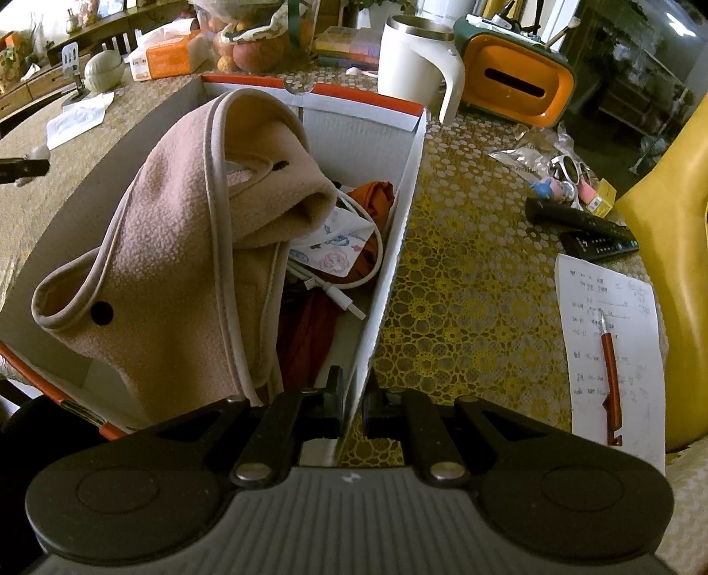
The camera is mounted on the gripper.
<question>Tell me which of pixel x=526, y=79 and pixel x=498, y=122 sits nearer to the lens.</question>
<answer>pixel x=526, y=79</answer>
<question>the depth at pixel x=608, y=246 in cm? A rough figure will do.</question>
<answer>approx. 31 cm</answer>
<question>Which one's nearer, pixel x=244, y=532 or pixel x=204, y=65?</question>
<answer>pixel x=244, y=532</answer>
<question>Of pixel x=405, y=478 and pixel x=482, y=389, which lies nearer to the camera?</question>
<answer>pixel x=405, y=478</answer>
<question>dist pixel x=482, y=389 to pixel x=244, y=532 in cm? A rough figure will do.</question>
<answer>approx. 23 cm</answer>
